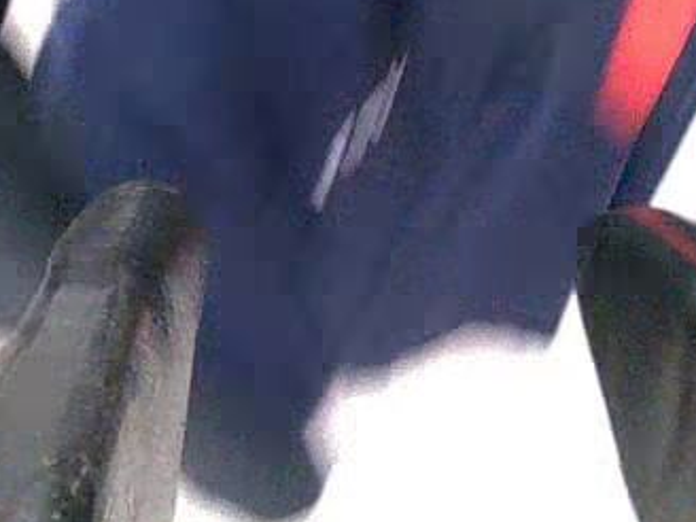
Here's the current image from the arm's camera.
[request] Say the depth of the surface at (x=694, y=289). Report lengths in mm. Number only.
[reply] 75
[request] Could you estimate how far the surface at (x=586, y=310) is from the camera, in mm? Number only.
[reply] 106
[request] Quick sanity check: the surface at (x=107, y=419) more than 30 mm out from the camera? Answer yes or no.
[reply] yes
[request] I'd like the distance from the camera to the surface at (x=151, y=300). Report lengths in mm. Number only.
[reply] 70
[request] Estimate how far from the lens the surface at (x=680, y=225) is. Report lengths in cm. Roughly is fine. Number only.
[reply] 9
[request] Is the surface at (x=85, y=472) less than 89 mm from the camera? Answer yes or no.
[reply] yes
